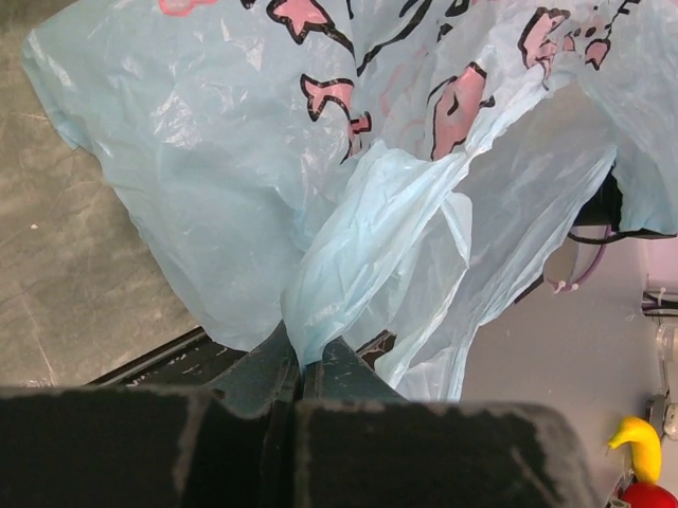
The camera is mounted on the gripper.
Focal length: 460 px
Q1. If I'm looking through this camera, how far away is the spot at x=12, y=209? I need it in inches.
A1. 8 in

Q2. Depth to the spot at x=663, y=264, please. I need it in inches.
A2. 29 in

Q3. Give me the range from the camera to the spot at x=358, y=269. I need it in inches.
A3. 4 in

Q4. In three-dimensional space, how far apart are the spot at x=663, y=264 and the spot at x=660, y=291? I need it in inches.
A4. 2 in

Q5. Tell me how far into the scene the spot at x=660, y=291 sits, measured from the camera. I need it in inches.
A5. 29 in

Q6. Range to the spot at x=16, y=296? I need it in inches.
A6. 8 in

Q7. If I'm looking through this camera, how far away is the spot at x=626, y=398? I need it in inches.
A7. 28 in

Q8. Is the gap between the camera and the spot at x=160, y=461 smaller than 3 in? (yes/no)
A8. yes

